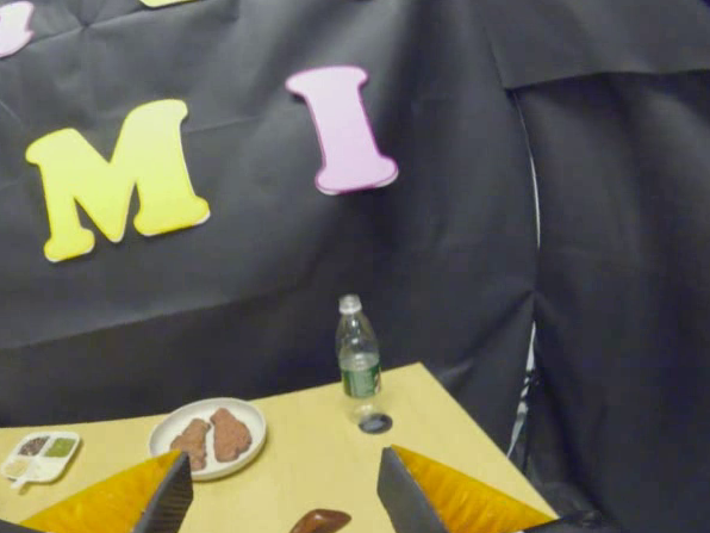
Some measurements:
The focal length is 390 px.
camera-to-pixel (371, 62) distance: 75.1 cm.
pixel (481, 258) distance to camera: 88.5 cm.
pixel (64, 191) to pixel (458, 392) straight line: 107.6 cm.
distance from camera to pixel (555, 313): 86.1 cm.
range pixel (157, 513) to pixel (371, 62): 91.0 cm.
